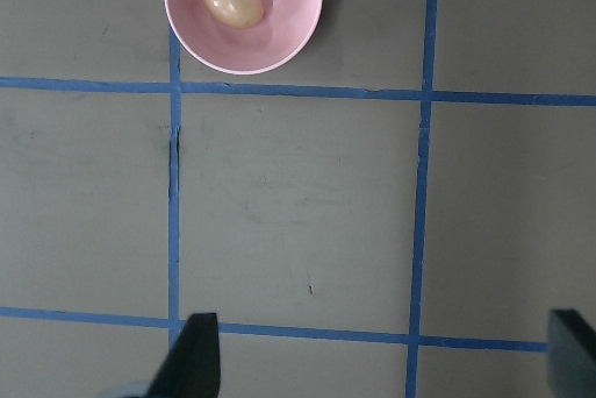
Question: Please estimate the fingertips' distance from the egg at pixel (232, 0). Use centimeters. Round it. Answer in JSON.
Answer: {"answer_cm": 39}

